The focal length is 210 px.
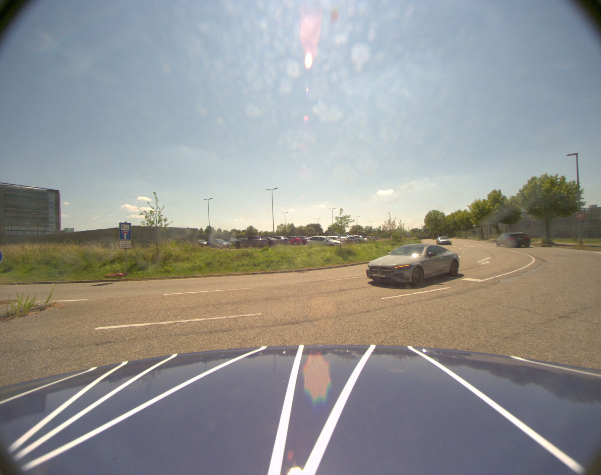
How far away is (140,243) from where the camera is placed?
1668cm

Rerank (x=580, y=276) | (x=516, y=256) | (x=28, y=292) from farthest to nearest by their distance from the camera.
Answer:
(x=516, y=256) → (x=28, y=292) → (x=580, y=276)

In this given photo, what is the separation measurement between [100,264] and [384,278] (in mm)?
16633

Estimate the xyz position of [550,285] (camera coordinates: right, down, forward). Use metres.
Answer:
(8.55, 1.55, 7.25)

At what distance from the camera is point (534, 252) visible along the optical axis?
1814 cm

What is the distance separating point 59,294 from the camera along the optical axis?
852cm

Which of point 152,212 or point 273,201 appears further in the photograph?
point 273,201

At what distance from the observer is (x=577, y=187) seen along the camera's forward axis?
18169mm

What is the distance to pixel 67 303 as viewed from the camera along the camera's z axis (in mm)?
7121

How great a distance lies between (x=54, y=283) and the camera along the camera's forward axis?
35.1ft

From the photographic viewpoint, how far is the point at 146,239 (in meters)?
17.1

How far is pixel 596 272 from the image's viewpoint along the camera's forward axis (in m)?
9.17

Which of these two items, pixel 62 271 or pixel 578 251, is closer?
pixel 62 271

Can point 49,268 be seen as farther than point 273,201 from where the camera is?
No

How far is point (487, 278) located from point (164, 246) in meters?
19.2

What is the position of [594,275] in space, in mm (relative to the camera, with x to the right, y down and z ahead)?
(11790, 1426, 8488)

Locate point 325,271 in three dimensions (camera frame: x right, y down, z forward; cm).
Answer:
(149, 200, 1330)

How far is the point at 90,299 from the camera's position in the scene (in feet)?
24.6

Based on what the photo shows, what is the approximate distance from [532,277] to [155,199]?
19.9 meters

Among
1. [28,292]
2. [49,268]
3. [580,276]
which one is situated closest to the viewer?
[580,276]

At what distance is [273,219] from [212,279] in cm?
2687

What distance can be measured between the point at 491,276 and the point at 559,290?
2773mm

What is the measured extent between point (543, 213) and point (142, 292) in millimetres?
37906
